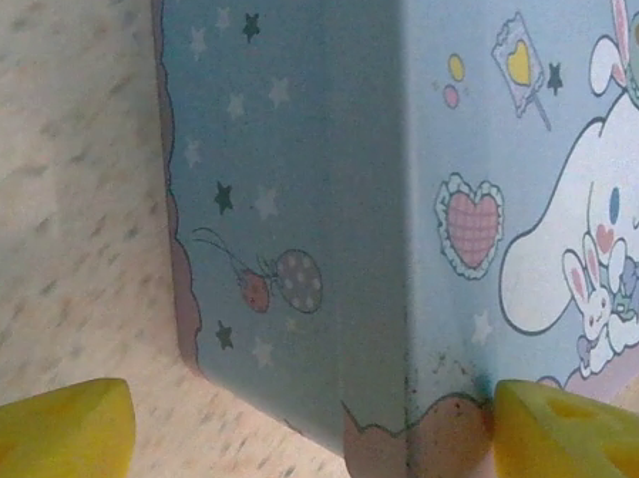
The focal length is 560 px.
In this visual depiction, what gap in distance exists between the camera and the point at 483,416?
0.093 meters

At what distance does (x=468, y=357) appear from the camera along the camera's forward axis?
88mm

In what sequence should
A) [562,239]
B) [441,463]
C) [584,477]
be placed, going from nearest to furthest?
[584,477]
[441,463]
[562,239]

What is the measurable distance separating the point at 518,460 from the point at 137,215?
0.091 m

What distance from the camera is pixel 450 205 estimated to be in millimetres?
81

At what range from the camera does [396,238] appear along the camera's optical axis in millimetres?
78

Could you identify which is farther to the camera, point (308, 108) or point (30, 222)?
point (30, 222)

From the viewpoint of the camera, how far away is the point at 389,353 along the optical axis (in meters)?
0.082

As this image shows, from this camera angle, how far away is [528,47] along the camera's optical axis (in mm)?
92

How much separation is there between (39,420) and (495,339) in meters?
0.070

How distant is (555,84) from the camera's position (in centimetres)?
9.9

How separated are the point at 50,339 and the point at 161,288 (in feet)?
0.087

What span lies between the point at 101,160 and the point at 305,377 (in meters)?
0.064

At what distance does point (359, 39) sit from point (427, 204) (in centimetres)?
2.5

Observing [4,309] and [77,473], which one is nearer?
[77,473]

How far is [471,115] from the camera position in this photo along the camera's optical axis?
0.083m

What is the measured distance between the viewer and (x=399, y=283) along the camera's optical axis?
7.9 cm

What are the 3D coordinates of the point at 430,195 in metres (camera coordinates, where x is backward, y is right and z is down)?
(-0.078, 0.016, -0.006)

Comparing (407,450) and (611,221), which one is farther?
(611,221)

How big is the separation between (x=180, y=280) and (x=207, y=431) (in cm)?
4.4

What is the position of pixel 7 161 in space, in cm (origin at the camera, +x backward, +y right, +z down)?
(-10.6, -6.1, -1.5)

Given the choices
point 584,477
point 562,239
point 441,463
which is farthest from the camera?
point 562,239

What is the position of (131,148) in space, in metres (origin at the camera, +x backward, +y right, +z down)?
(-0.123, -0.042, -0.020)
